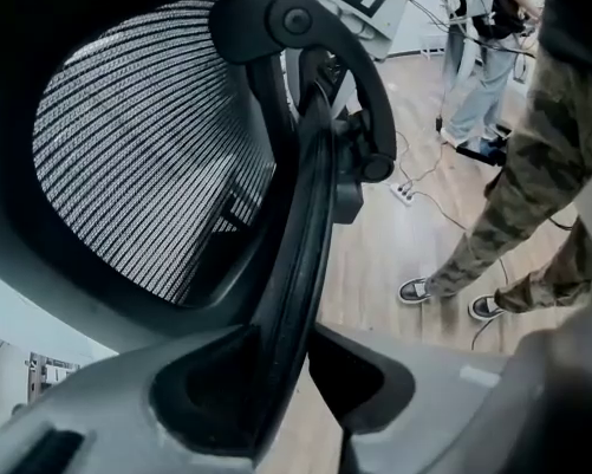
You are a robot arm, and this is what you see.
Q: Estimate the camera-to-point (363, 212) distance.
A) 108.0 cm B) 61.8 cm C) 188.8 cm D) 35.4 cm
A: A)
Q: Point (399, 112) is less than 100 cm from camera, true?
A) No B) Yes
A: A)
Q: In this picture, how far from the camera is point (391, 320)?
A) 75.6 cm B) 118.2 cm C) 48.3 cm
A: A)
